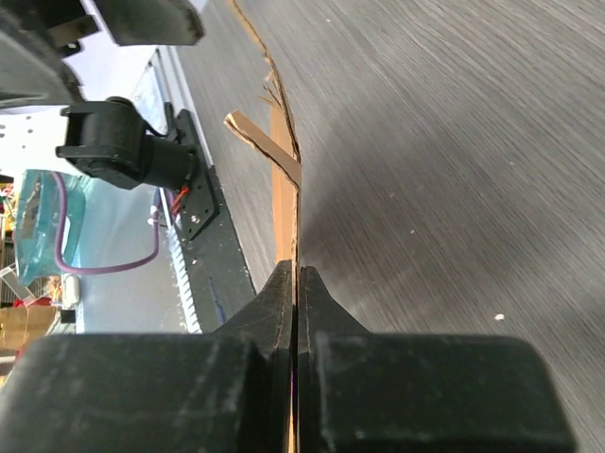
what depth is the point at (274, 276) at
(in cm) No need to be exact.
13 cm.
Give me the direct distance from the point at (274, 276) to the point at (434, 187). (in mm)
178 mm.
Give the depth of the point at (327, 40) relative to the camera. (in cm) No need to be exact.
36 cm.
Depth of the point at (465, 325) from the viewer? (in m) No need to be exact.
0.24 m.
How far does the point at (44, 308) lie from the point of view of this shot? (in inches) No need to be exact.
99 in.
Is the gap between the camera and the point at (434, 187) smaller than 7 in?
No.
